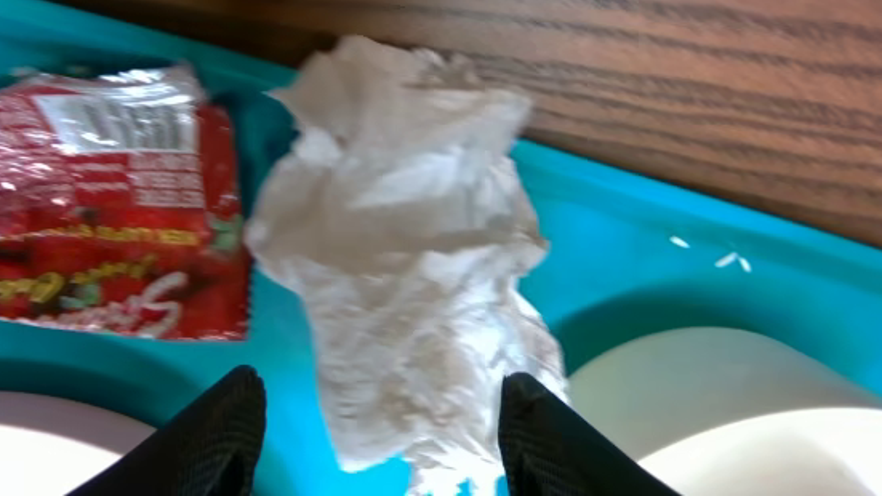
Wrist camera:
how far left or right do the fingers have to go to be in line with the white tissue
Give it in inches. Digits only. Count right as positive.

+0.1

Give the end-effector-frame move to the red wrapper, all three parts. Give it in inches. Digits only. Positive means right and up and forward.

[-3.1, +0.8, +1.6]

For this image, determine the depth of the white tissue. Give it in inches. Digits only.

4.3

wrist view, how much up or down to line the jaws with the white tissue? Give it in inches. Digits only. Use signs: + is up.

+0.8

